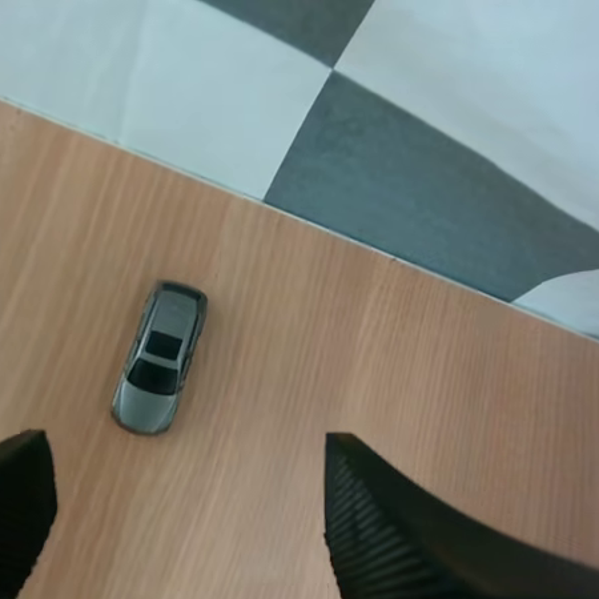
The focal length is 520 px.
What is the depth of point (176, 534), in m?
0.220
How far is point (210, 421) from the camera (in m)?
0.235
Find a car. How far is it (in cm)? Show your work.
Pixel: (147, 396)
Edges: (136, 431), (184, 285)
Apparent size = √((184 − 136)² + (431 − 285)²) = 154 px
Real size ≈ 6.5 cm
Depth = focal length × real size ÷ apparent size = 520 × 6.5 ÷ 154 = 21.9 cm
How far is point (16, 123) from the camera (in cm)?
23.9
